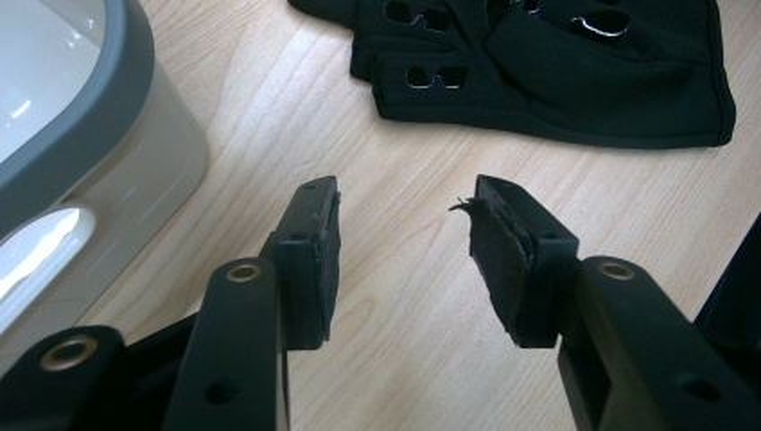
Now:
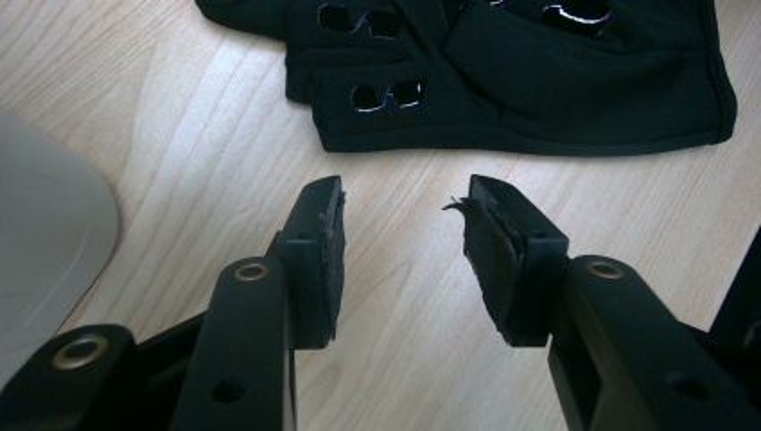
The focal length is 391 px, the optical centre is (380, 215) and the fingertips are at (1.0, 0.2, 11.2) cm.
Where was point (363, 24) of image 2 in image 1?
[420, 18]
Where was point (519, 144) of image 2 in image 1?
[543, 130]
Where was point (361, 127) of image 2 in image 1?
[412, 101]
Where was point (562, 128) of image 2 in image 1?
[581, 118]
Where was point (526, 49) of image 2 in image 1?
[554, 51]
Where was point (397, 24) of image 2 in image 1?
[448, 21]
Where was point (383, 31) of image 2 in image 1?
[435, 26]
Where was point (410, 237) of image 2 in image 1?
[443, 199]
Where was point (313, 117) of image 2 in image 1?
[372, 90]
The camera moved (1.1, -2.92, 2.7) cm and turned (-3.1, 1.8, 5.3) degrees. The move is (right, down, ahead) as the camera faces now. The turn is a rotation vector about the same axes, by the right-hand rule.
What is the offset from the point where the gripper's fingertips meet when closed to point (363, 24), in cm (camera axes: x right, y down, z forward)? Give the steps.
In image 1: (420, 18)
Lens distortion: small
Without the rotation = (420, 18) rotated by (3.1, -1.8, -5.3) degrees = (389, -11)
Parallax in y = -11 - 24 = -35 px
Pixels from centre = -11 - 215 = -226 px
Depth = (focal length * move down - pixels from centre * move ahead) / parallax = (391 * (-2.92) - (-226) * 2.7) / (-35) = (-1141.72 - (-610.2)) / (-35) = -531.52 / (-35) = 15.2 cm
Right of the camera = (x - centre x) * depth / focal length = (363 - 380) * 15.2 / 391 = -0.7 cm
Down from the camera = (y - centre y) * depth / focal length = (24 - 215) * 15.2 / 391 = -7.4 cm
Offset = (right, down, depth) - fingertips = (-0.7, -7.4, 15.2) - (1.0, 0.2, 11.2) = (-1.7, -7.6, 4.0) cm
Would closing now pinch that exact spot? no
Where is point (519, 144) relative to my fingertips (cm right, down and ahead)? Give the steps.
In image 1: (543, 130)
Lens distortion: small
Without the rotation = (543, 130) rotated by (3.1, -1.8, -5.3) degrees = (521, 95)
Parallax in y = 95 - 144 = -49 px
Pixels from centre = 95 - 215 = -120 px
Depth = (focal length * move down - pixels from centre * move ahead) / parallax = (391 * (-2.92) - (-120) * 2.7) / (-49) = (-1141.72 - (-324)) / (-49) = -817.72 / (-49) = 16.7 cm
Right of the camera = (x - centre x) * depth / focal length = (519 - 380) * 16.7 / 391 = 5.9 cm
Down from the camera = (y - centre y) * depth / focal length = (144 - 215) * 16.7 / 391 = -3.0 cm
Offset = (right, down, depth) - fingertips = (5.9, -3.0, 16.7) - (1.0, 0.2, 11.2) = (4.9, -3.2, 5.5) cm
Would closing now pinch that exact spot? no
